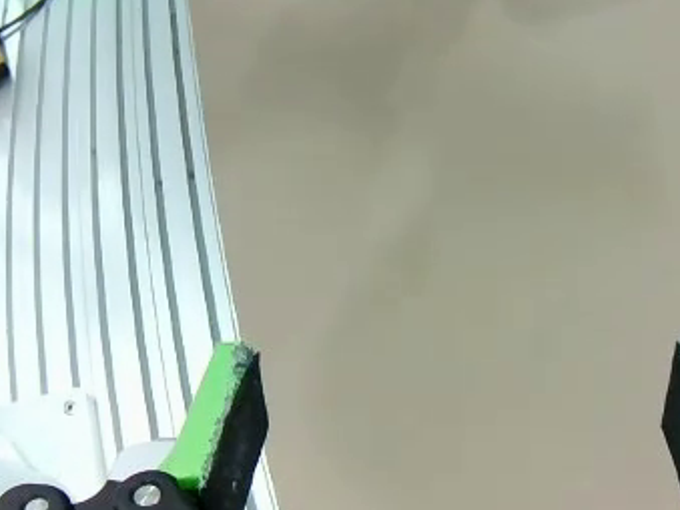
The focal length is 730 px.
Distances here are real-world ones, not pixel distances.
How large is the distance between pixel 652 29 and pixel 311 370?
0.31 meters

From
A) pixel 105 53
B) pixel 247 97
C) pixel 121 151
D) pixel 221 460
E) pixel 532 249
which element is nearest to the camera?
pixel 221 460

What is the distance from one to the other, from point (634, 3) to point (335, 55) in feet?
0.69

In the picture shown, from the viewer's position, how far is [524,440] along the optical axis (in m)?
0.34

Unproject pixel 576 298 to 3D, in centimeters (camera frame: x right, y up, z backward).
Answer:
(12.3, -2.4, -36.5)

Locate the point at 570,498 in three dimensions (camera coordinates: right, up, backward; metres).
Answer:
(0.106, -0.118, -0.321)

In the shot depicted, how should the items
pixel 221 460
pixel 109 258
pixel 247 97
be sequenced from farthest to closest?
pixel 109 258 → pixel 247 97 → pixel 221 460

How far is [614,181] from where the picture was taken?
0.39 m

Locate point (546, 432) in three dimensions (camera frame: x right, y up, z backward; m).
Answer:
(0.098, -0.088, -0.337)

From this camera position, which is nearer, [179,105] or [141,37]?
[179,105]

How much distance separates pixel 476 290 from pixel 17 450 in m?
0.38

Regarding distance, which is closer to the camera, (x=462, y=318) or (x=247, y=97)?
(x=462, y=318)

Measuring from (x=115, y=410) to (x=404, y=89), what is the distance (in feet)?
1.05

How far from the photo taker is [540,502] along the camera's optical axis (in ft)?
1.06

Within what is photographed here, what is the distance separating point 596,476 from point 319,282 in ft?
0.57

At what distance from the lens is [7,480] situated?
1.437 feet

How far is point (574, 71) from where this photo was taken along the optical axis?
429 mm

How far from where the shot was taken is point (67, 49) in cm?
71.7

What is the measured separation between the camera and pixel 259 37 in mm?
479

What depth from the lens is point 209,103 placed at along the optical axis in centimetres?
45.9

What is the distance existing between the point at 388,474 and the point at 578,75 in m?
0.27

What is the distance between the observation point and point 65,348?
56.1cm

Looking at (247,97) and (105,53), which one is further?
(105,53)
